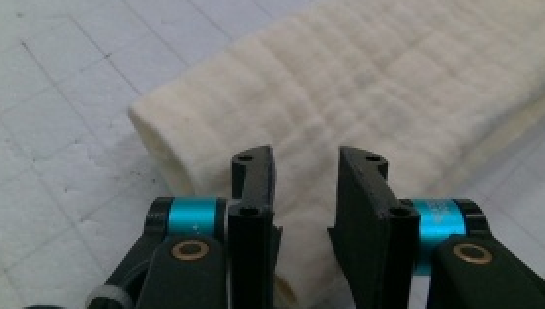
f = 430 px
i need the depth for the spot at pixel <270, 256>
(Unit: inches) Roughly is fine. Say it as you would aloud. Three inches
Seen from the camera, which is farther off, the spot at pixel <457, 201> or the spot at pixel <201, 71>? The spot at pixel <201, 71>
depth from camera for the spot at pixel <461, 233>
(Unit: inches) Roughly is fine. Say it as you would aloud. Three inches
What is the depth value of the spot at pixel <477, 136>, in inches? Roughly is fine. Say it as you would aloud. Five inches
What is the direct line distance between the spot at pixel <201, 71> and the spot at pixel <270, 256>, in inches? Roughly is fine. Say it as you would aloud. Three inches
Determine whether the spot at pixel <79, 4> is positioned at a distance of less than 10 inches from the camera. Yes
